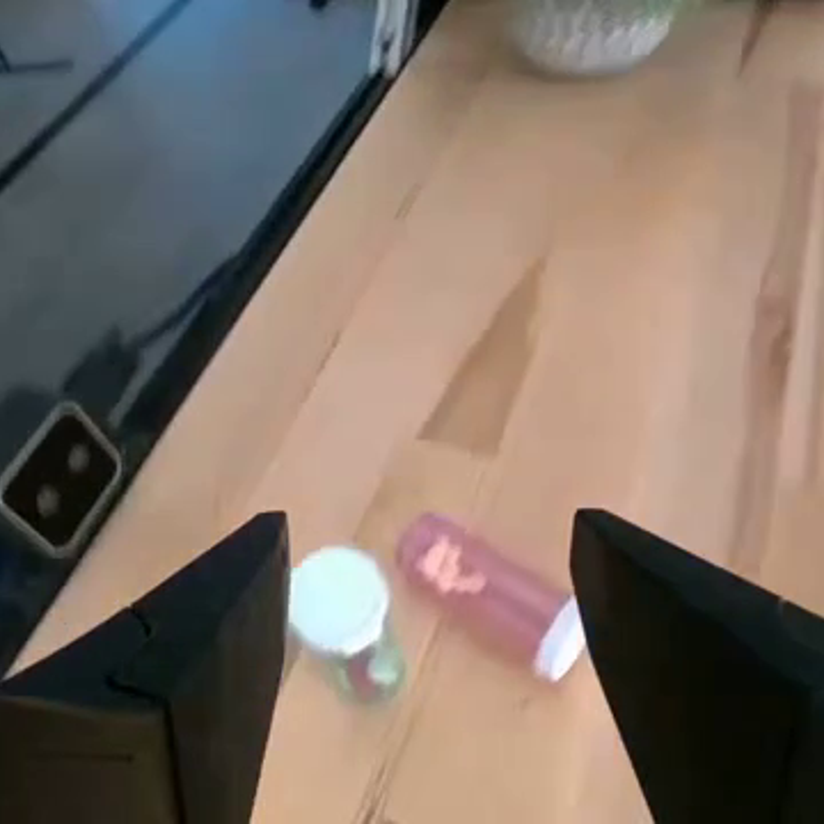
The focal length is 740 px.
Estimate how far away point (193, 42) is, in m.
2.19
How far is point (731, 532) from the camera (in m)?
0.24
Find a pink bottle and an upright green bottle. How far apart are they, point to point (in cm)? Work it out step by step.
Pink bottle: at (484, 587), depth ≈ 24.0 cm
Upright green bottle: at (346, 619), depth ≈ 18.6 cm
Difference across the image ≈ 4.3 cm
Depth difference = 24.0 - 18.6 = 5.4 cm
Straight-line distance = √(difference across the image² + depth difference²) = √(4.3² + 5.4²) = 6.9 cm
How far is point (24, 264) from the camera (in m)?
1.69
